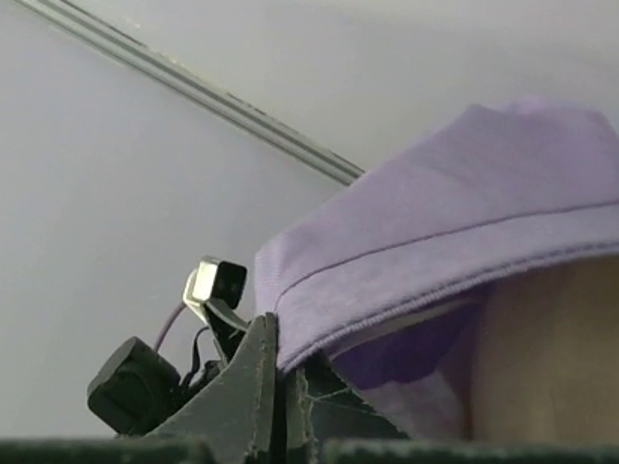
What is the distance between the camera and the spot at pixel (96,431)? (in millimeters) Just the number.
807

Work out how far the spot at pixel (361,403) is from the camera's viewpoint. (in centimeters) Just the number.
8.9

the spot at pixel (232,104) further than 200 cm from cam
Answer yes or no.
no

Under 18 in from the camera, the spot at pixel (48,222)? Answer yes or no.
no

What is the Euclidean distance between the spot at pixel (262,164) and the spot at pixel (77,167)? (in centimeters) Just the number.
29.2

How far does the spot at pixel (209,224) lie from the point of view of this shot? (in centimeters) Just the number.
92.9

